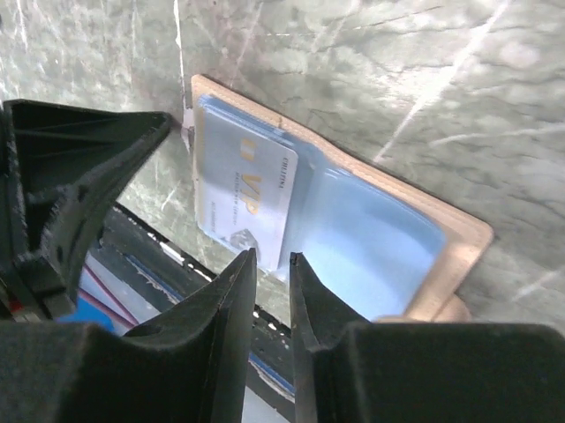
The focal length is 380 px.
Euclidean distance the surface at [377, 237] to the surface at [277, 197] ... 55 millimeters
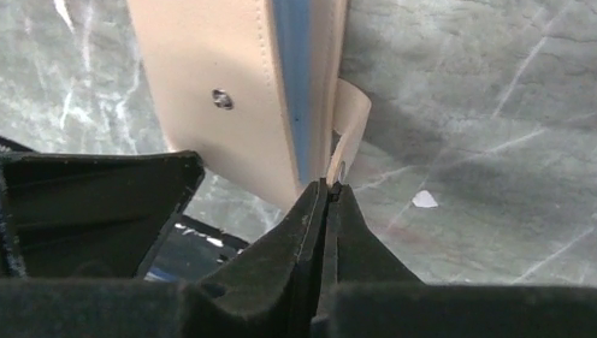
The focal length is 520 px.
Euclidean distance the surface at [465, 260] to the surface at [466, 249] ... 7 millimeters
